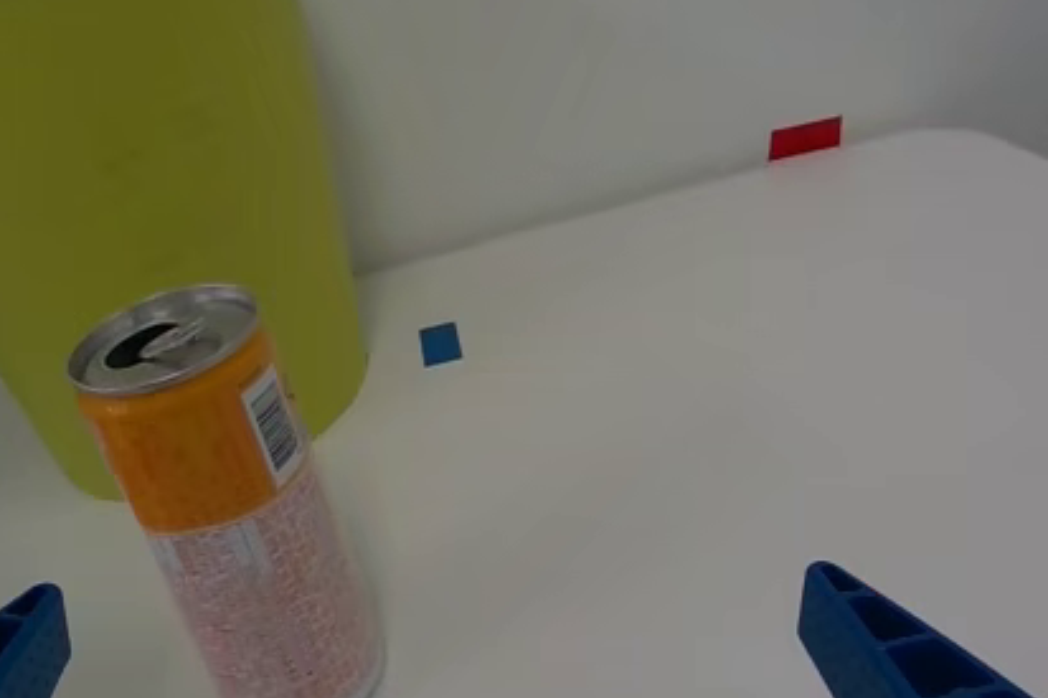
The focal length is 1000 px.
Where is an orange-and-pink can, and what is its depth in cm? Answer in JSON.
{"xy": [196, 417], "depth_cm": 24.5}
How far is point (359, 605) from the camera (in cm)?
30.2
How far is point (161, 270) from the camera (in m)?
0.377
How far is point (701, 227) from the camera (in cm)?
54.4
